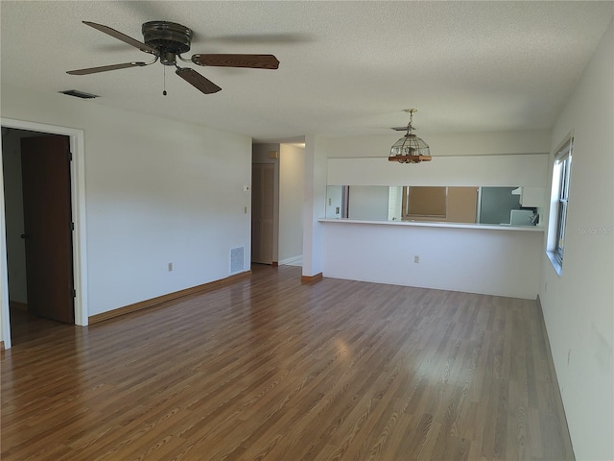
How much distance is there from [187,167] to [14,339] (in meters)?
2.78

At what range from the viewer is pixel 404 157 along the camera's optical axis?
15.0 ft

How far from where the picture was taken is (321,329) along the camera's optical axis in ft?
14.0

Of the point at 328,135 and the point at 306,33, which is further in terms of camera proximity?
the point at 328,135

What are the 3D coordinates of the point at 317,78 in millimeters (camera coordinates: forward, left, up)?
(3168, -79, 1191)

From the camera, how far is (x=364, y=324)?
4473 mm

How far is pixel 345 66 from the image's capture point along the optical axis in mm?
2861

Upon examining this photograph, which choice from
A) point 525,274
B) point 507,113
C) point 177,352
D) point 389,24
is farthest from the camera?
point 525,274

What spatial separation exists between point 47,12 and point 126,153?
8.72 feet

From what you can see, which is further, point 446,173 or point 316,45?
point 446,173

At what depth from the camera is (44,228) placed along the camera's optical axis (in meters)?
4.41

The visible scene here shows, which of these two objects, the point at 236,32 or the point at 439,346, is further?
the point at 439,346

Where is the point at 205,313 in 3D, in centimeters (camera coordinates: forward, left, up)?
(481, 120, -99)

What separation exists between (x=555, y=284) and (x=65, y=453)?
3856mm

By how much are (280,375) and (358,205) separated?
164 inches

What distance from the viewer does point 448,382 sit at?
10.1ft

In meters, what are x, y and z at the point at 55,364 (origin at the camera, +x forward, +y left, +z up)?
(3.34, 2.08, -1.10)

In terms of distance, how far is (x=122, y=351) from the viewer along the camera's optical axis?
143 inches

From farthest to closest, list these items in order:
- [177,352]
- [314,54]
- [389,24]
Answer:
1. [177,352]
2. [314,54]
3. [389,24]

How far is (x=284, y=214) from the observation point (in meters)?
8.14

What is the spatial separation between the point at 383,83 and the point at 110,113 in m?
3.02

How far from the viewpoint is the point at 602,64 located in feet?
7.24

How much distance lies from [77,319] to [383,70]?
391 centimetres
